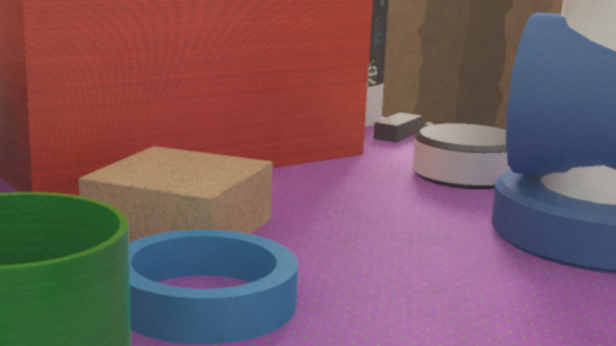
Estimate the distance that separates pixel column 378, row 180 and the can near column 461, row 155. roughly 6.7 cm
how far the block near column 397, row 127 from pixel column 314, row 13 roughly 16.1 cm
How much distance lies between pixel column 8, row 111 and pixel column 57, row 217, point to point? roughly 31.6 cm
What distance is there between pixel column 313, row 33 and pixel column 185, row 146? roughly 14.3 cm
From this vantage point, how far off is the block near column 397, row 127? roughly 83.7 cm
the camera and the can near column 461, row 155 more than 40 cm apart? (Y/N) Y
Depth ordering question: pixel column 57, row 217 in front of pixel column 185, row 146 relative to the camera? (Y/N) Y
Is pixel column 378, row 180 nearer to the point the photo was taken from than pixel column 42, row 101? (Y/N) N
